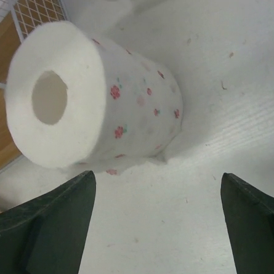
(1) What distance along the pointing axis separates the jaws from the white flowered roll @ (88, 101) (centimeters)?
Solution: Roughly 5.3 cm ahead of the tips.
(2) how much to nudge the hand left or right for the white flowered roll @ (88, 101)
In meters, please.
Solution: Best guess: 0.046 m to the left.
